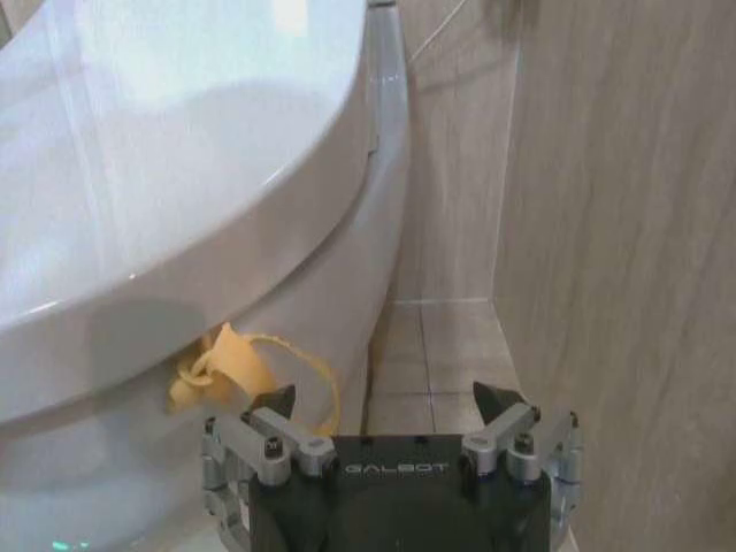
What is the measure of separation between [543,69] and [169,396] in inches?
27.21

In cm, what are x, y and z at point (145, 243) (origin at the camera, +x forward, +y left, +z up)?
(18.3, 11.3, 1.4)

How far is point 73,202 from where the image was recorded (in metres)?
0.209

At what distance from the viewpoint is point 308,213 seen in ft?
0.806

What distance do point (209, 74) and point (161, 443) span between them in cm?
21.9

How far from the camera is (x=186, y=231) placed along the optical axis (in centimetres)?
18.8

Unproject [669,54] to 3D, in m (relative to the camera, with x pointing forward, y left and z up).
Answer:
(0.357, -0.291, 0.165)

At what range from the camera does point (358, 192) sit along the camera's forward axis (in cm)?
32.2

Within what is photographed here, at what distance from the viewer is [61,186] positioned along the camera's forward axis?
8.67 inches

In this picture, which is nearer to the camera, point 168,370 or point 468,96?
point 168,370

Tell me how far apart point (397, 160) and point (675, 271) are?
1.019 ft

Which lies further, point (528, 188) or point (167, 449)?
point (528, 188)

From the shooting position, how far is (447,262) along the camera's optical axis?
90.6 centimetres

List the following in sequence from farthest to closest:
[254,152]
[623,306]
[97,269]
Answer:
[623,306], [254,152], [97,269]

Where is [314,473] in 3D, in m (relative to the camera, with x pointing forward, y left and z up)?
(0.123, 0.019, -0.049)

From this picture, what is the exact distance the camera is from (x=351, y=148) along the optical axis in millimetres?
289

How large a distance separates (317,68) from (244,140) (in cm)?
8.9

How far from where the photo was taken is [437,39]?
72.8cm

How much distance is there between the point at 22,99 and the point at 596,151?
2.024 ft

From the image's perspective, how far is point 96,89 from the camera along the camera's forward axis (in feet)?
0.995

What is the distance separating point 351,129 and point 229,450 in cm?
20.1

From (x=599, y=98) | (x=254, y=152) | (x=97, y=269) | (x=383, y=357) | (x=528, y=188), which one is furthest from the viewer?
(x=383, y=357)

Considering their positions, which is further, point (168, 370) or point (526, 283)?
point (526, 283)
